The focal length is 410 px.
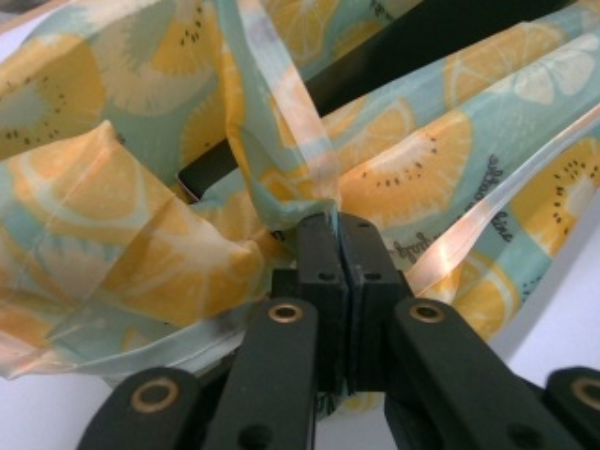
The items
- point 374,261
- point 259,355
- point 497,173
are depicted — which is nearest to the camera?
point 259,355

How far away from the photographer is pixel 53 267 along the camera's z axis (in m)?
0.089

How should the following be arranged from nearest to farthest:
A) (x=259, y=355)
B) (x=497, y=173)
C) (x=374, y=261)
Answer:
1. (x=259, y=355)
2. (x=374, y=261)
3. (x=497, y=173)

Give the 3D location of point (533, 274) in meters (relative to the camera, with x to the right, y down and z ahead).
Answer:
(0.087, 0.019, 0.153)

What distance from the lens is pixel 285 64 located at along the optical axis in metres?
0.099

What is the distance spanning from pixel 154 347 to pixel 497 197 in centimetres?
10.8

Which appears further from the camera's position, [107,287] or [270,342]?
[107,287]

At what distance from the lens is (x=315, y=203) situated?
0.113m

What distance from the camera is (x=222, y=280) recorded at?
111 millimetres

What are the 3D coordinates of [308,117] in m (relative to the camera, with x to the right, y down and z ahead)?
(0.002, -0.027, 0.104)

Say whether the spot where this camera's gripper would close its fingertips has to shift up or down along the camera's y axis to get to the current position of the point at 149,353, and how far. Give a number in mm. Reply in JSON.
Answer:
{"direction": "down", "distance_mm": 28}

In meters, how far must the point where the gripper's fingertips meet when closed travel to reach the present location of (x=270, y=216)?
0.018

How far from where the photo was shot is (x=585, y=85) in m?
0.141

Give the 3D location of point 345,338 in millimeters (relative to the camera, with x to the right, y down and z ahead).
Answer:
(9, 23, 83)

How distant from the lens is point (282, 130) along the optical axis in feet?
0.326

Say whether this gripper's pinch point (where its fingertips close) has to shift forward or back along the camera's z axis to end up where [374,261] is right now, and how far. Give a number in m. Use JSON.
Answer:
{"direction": "back", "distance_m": 0.027}

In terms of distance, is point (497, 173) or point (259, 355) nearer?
point (259, 355)

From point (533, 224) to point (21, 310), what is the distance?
16.8 centimetres

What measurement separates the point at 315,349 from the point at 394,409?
2.5 cm

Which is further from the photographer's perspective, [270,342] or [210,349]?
[210,349]

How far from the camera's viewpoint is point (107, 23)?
11.5 centimetres

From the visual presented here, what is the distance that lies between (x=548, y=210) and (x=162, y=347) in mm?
145

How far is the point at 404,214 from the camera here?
0.434 feet

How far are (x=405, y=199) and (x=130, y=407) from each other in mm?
101

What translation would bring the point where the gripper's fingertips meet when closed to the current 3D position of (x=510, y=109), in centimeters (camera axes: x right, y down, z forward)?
(6.0, -4.4, 1.9)

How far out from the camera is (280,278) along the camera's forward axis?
0.093 meters
